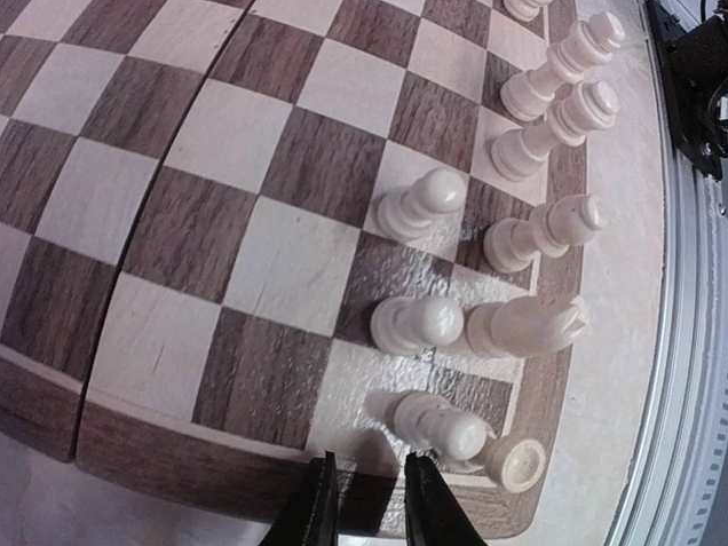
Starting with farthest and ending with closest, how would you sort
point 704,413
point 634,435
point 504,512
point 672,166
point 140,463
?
point 672,166 → point 704,413 → point 634,435 → point 504,512 → point 140,463

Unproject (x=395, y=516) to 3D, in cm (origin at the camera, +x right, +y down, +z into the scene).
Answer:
(0.9, 6.9, 10.0)

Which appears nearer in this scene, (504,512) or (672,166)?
(504,512)

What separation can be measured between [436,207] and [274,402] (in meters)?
0.062

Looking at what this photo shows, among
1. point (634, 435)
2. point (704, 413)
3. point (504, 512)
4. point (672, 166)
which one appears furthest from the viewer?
point (672, 166)

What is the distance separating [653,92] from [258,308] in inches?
12.24

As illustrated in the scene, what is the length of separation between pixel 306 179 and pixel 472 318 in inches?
2.43

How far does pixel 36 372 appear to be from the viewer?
0.257ft

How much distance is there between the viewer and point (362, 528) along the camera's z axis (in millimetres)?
97

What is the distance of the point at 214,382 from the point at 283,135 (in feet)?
0.228

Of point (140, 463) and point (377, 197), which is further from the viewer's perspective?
point (377, 197)

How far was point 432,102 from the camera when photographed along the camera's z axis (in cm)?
12.7

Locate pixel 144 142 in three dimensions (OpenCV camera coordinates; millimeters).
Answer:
(-61, -36, 97)

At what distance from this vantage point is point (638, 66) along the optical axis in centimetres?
22.9

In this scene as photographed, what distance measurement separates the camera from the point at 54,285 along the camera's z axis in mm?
84

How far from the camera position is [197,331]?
94 mm

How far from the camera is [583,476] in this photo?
15.1 centimetres

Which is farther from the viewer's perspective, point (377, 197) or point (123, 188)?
point (377, 197)

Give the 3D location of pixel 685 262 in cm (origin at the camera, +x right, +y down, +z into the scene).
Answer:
(20.2, -0.6, 19.9)

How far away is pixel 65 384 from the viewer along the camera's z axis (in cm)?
8.1

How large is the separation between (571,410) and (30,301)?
0.200m

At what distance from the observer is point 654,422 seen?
6.70 inches

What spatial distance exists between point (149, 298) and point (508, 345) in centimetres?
9.2
